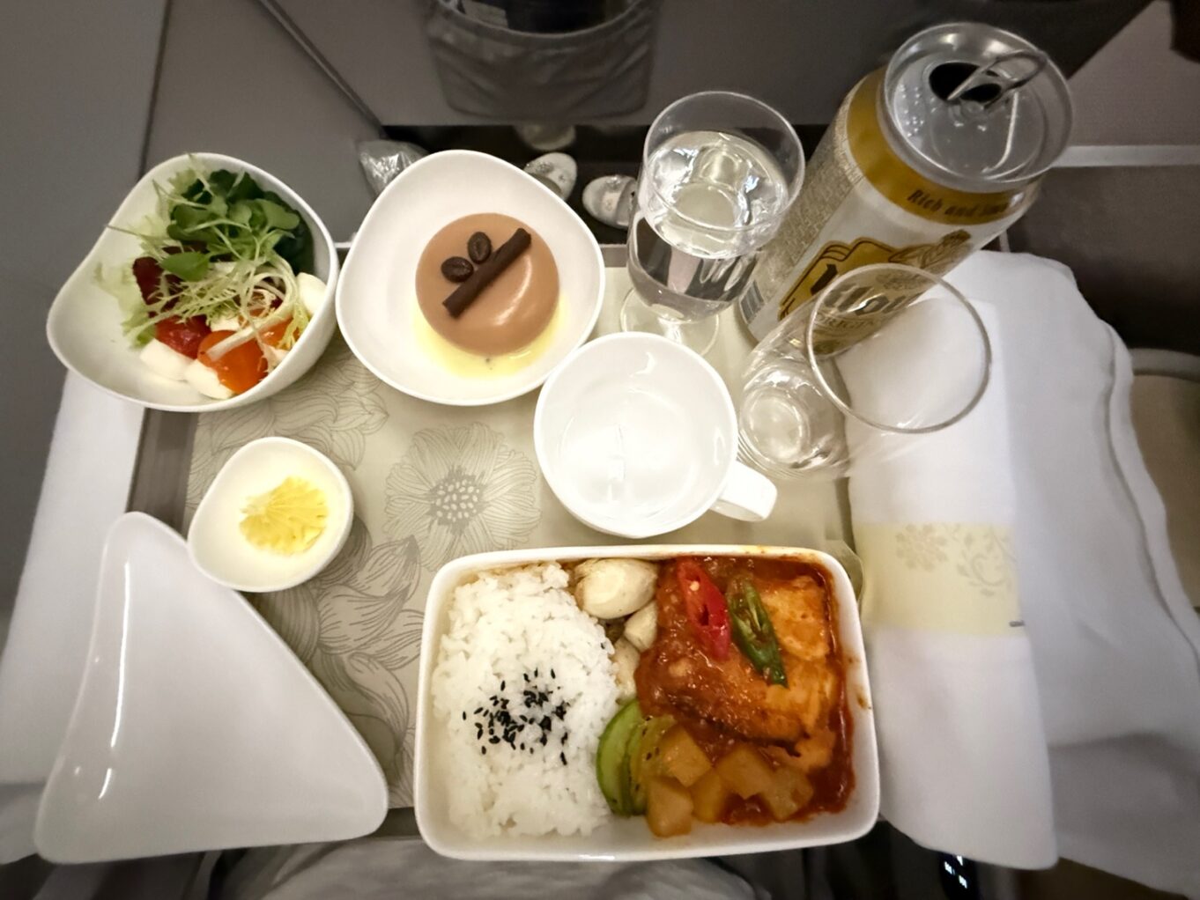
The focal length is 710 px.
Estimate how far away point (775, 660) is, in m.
0.271
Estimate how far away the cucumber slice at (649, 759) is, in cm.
26.4
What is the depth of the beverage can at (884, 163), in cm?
21.5
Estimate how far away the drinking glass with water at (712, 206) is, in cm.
28.6
